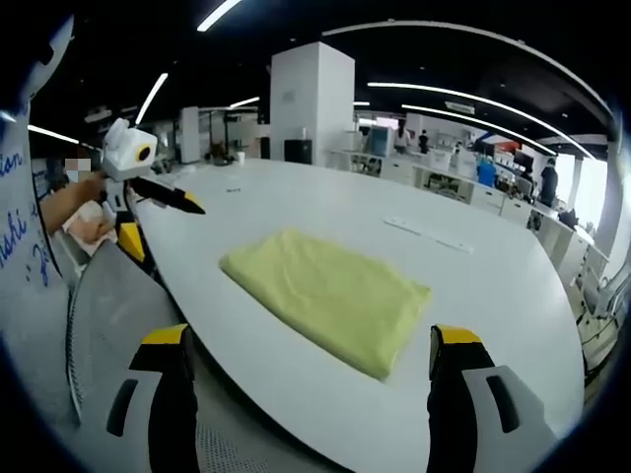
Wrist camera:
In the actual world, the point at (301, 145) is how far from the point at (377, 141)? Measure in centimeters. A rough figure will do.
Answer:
approx 104 centimeters
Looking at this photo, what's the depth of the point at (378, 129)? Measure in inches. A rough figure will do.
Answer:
Roughly 89 inches.
